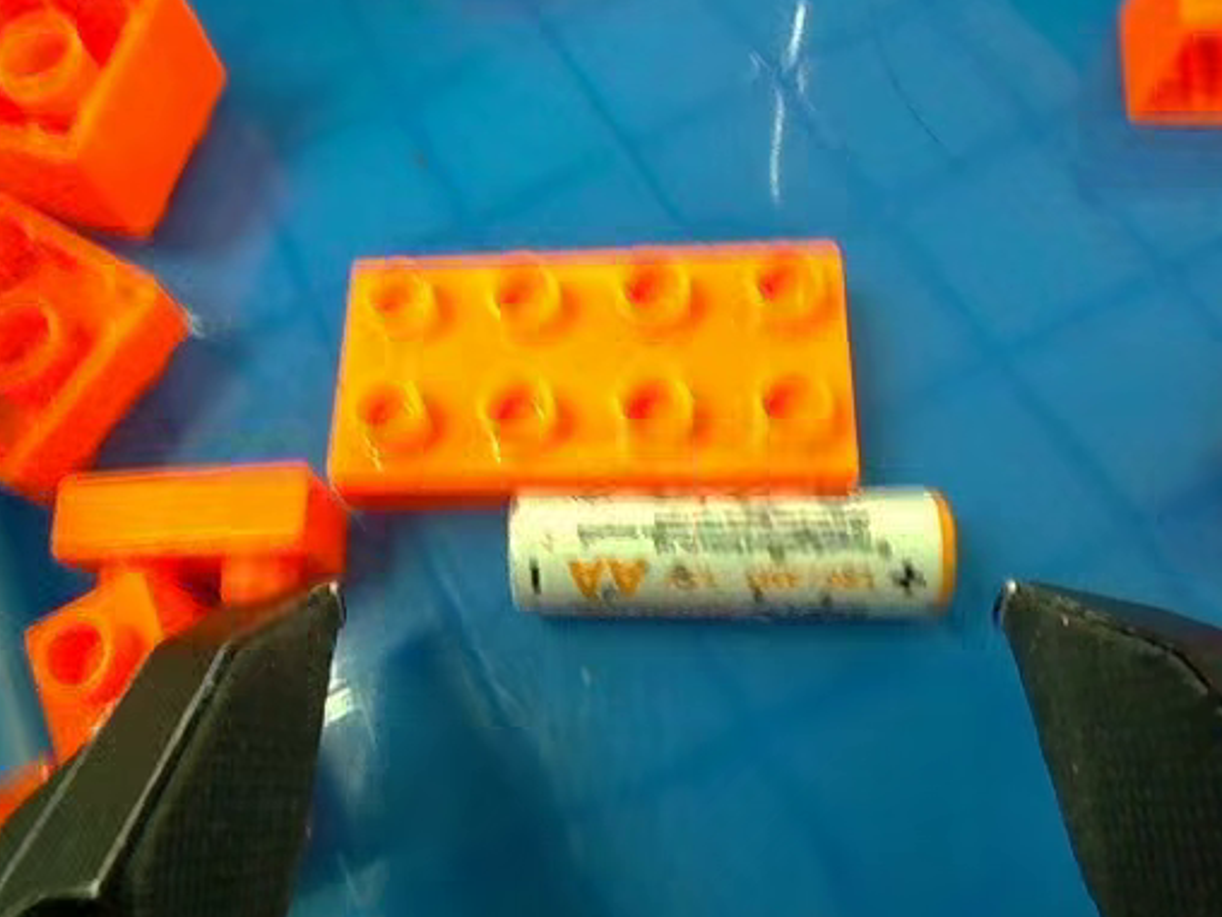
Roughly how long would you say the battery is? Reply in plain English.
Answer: I'd say 5.0 centimeters.
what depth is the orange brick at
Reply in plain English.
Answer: 11.7 centimeters.
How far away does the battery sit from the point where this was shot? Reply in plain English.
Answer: I'd estimate 10.6 centimeters.
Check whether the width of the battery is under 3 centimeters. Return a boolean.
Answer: true
